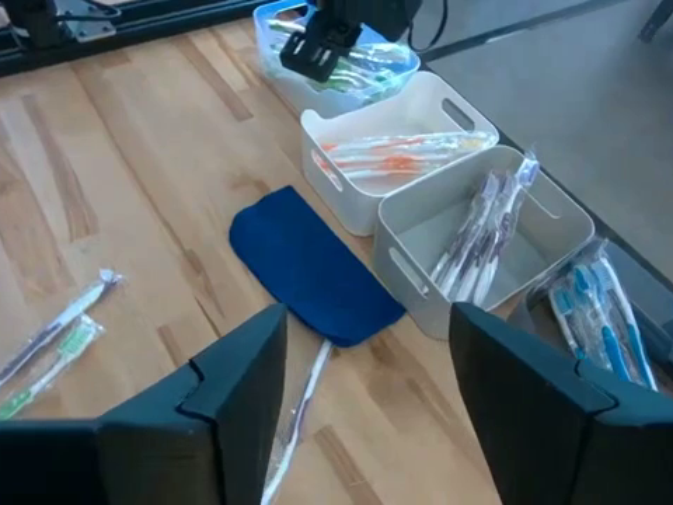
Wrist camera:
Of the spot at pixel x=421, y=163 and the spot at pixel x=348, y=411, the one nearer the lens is the spot at pixel x=348, y=411.
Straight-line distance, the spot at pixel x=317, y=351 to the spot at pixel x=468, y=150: 26.6 cm.
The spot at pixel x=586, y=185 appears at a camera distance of 184.0 cm.
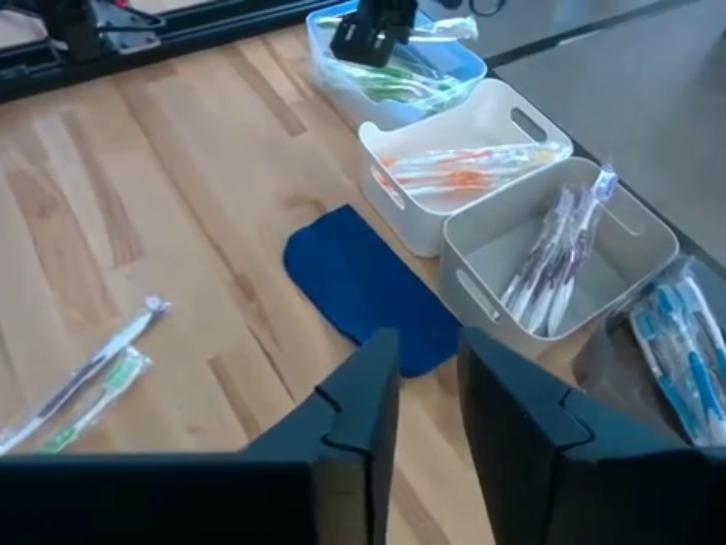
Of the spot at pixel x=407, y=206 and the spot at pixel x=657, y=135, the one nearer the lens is the spot at pixel x=407, y=206.
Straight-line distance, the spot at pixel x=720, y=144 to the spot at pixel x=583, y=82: 62.6 cm.
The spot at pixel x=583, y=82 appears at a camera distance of 210.3 cm.
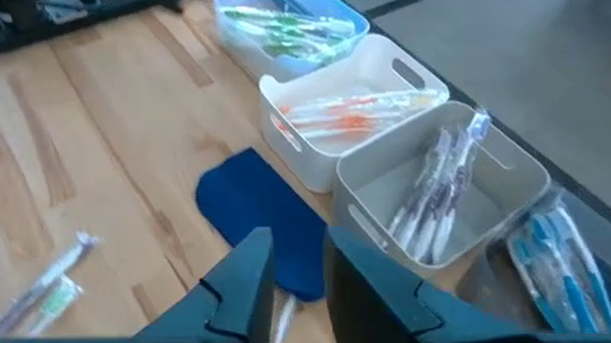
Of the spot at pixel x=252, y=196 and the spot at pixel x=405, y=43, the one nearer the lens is the spot at pixel x=252, y=196.
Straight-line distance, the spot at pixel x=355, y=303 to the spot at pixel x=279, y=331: 33.9 cm.
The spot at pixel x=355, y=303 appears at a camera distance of 8.3 cm.
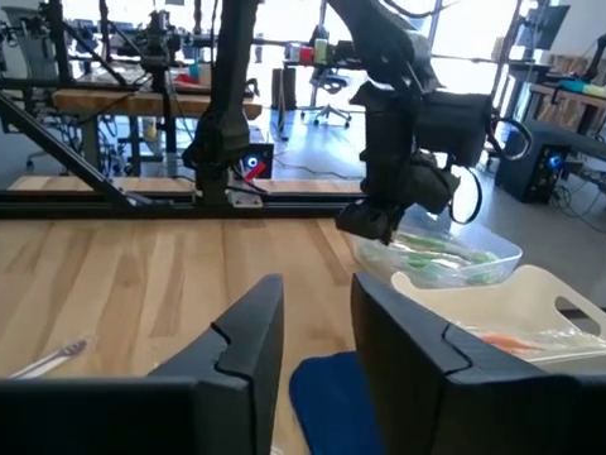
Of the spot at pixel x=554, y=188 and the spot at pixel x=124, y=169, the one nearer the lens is the spot at pixel x=124, y=169.
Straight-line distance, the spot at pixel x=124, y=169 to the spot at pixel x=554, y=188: 318.1 cm.
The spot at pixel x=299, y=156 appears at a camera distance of 357.2 cm.
